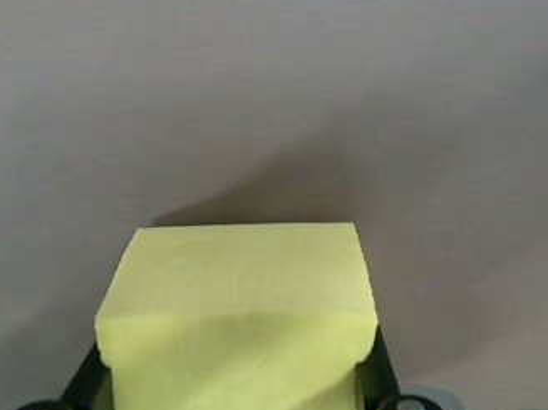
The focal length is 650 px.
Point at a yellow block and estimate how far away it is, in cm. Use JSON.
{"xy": [237, 330], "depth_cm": 12.9}
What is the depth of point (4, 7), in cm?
18.2
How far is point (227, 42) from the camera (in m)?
0.185
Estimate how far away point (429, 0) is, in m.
0.184
